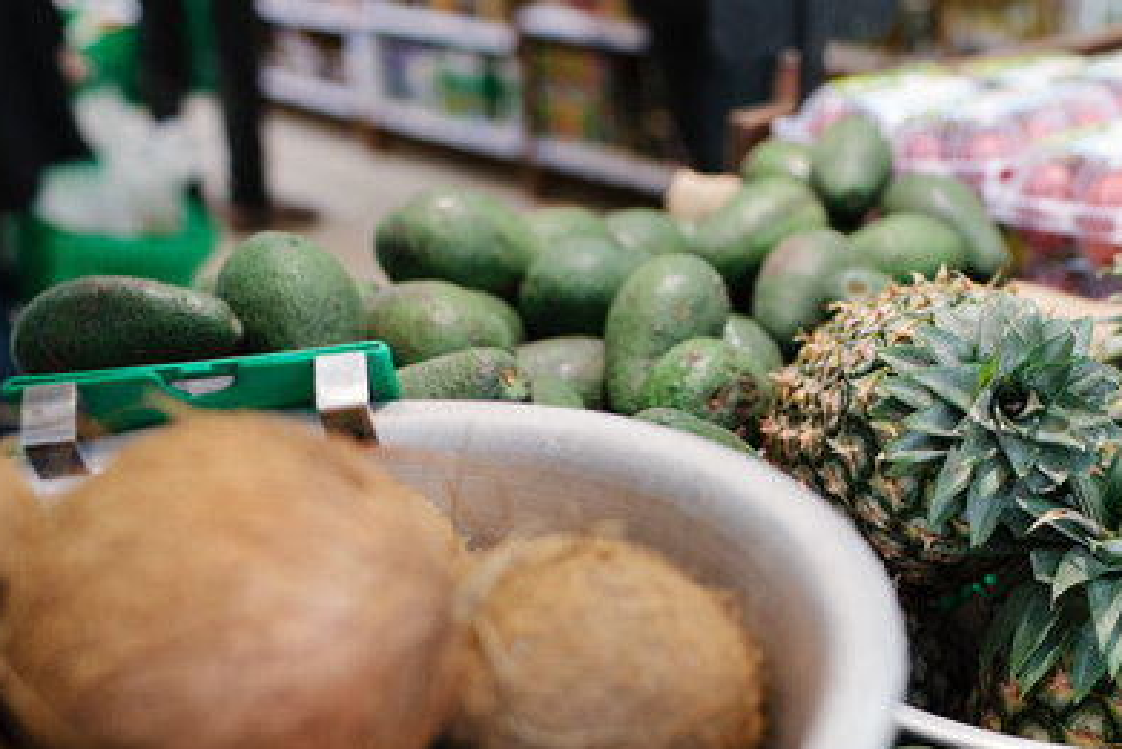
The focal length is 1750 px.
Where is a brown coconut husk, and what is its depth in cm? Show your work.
Location: (233, 632)
Edge pixels: (4, 649), (451, 615)
Span in the image = sqrt((451 - 4)^2 + (649 - 615)^2) = 448 px
Physical span ≈ 11.8 cm
Depth = focal length * physical span / span in the image = 1750 * 11.8 / 448 = 46.1 cm
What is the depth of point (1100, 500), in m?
0.739
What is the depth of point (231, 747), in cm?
45.0
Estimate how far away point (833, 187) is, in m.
1.091
